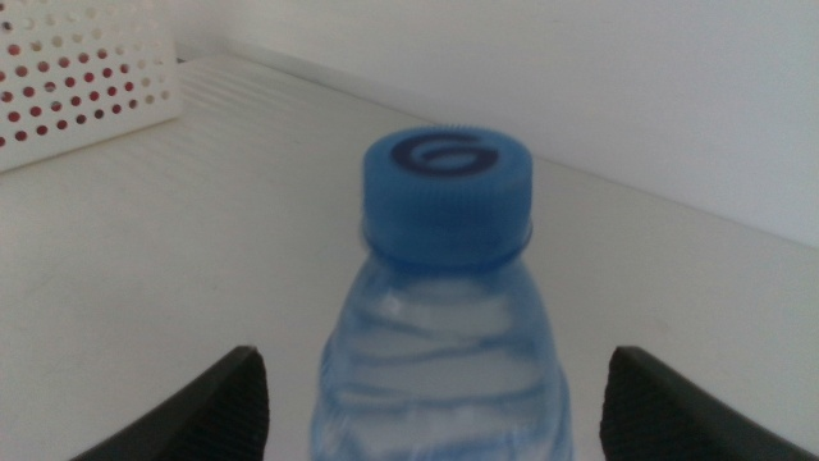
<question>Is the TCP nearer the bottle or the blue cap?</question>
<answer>the bottle</answer>
